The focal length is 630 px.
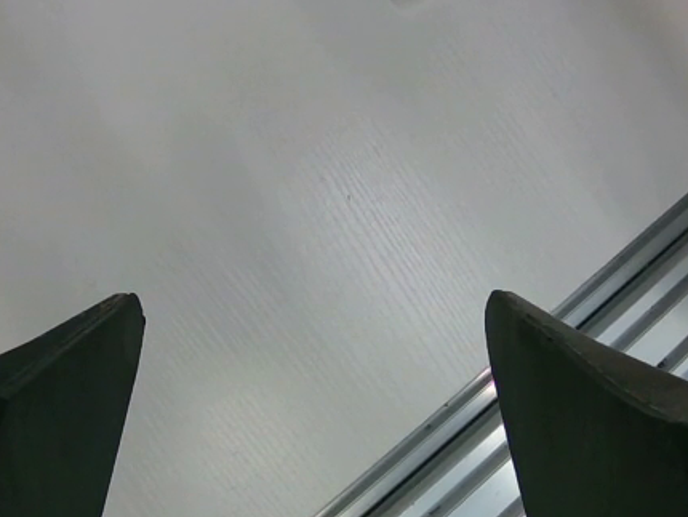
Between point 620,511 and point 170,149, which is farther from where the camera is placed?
point 170,149

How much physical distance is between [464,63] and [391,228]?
11.2 centimetres

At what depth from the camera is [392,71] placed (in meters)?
0.362

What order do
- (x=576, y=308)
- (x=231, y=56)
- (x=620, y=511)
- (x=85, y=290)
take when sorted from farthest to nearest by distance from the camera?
(x=576, y=308) > (x=231, y=56) > (x=85, y=290) > (x=620, y=511)

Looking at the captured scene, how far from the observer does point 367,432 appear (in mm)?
345

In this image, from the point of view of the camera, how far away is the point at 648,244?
0.406 meters

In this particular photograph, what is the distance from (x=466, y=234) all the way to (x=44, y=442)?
30.0 centimetres

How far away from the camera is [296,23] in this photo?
0.347 metres

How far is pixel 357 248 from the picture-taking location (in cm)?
34.9

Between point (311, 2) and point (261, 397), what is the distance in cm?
22.2

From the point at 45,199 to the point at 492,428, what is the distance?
274 mm

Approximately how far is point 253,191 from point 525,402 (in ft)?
0.770

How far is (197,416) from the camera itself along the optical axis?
32.0 centimetres

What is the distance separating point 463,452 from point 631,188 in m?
0.196

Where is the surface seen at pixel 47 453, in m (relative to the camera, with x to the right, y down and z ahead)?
(-0.047, 0.031, 0.097)

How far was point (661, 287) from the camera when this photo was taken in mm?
406

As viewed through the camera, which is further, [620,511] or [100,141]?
[100,141]

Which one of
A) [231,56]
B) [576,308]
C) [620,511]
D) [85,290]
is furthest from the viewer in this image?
[576,308]

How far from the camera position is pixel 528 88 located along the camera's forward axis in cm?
38.6

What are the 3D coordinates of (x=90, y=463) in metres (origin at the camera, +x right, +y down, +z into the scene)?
(-0.047, 0.038, 0.115)

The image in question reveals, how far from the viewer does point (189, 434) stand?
31.9 cm

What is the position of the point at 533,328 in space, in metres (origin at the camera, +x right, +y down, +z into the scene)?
(0.036, 0.013, 0.121)

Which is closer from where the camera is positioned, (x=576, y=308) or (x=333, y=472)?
(x=333, y=472)
